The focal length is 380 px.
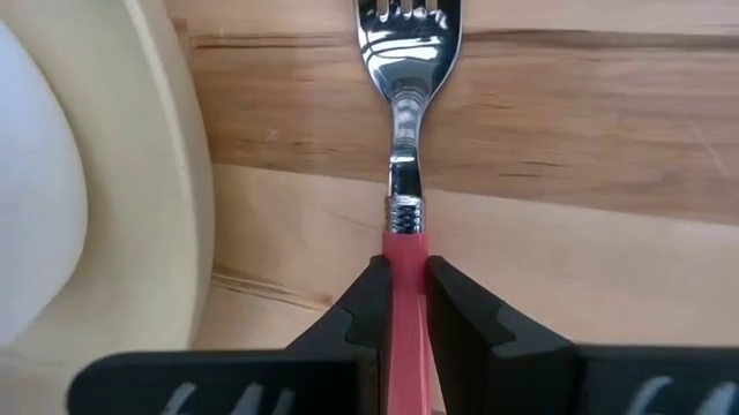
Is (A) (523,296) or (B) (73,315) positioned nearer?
(A) (523,296)

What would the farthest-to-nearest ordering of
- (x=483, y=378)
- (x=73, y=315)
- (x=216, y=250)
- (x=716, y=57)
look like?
(x=73, y=315) → (x=216, y=250) → (x=716, y=57) → (x=483, y=378)

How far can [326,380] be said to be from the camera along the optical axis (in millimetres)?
35

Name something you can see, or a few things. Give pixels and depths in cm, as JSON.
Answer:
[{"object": "pink-handled fork", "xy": [407, 115], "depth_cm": 10.1}]

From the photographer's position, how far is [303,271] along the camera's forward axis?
0.453 feet

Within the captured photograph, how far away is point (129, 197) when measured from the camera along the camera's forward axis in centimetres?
13.4

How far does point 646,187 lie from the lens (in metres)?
0.100

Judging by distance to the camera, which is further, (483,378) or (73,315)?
(73,315)

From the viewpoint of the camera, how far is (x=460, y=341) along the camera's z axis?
0.245 feet

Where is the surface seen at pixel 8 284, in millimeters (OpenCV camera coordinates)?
(-111, 23, 112)

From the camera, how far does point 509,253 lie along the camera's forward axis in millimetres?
114

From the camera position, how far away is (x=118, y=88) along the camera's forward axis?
0.119 m

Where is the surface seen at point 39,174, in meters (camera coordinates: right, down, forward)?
(-0.102, -0.010, 0.113)

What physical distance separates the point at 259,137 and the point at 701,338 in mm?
147

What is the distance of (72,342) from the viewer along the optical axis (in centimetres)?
17.2

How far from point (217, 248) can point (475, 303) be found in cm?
10.2

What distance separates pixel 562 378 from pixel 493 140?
0.075 meters

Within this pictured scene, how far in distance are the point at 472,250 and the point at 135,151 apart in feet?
0.382
